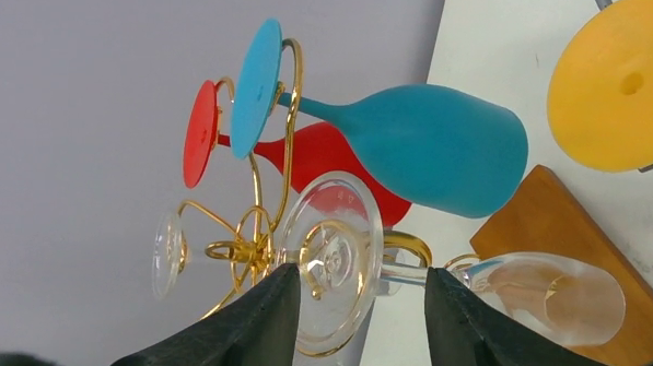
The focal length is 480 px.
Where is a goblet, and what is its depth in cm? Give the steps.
Location: (453, 166)
Endpoints: (239, 82), (516, 187)
Span in pixels = sqrt((516 - 239)**2 + (187 - 82)**2) = 296 px
Physical span ~ 17.8 cm
Depth = focal length * physical span / span in pixels = 480 * 17.8 / 296 = 28.9 cm
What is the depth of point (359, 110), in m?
0.27
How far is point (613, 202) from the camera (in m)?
0.43
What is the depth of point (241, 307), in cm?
10.4
